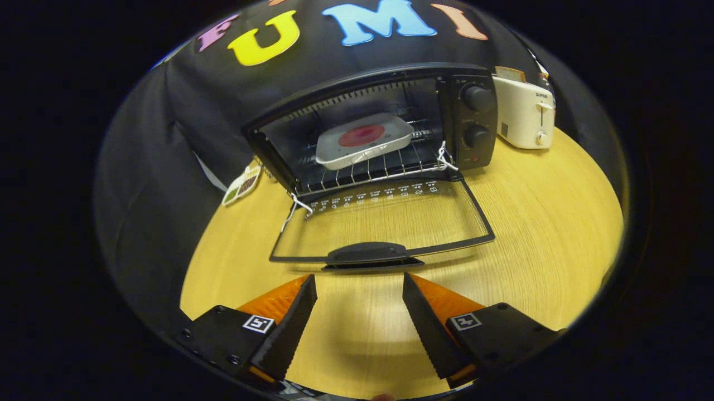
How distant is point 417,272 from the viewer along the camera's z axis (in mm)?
171

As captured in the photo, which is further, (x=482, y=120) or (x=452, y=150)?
(x=452, y=150)

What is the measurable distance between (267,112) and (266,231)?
0.241m

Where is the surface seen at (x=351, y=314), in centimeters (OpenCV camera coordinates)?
(-1.1, 14.0, 15.8)

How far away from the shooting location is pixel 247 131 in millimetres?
190

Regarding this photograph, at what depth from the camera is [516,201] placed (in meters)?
0.176

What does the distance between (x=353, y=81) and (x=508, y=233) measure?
0.865 feet

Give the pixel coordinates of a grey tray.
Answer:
(334,159)

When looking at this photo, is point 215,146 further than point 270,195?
Yes

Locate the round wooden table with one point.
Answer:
(558, 211)

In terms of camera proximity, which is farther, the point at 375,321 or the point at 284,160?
the point at 284,160

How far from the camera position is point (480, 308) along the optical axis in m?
0.071

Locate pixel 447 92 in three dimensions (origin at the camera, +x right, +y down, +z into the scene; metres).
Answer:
(0.098, -0.146, 0.150)

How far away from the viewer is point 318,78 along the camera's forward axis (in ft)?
1.550

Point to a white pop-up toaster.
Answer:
[524,111]

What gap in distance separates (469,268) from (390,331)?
0.110m

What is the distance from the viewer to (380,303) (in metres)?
0.161

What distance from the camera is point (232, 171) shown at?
0.753 meters

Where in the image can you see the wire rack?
(368, 170)

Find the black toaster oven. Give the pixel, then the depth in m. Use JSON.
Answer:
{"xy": [474, 120], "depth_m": 0.170}

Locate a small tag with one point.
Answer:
(242, 184)

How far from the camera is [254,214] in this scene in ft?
1.187

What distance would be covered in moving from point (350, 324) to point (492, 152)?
1.035 ft
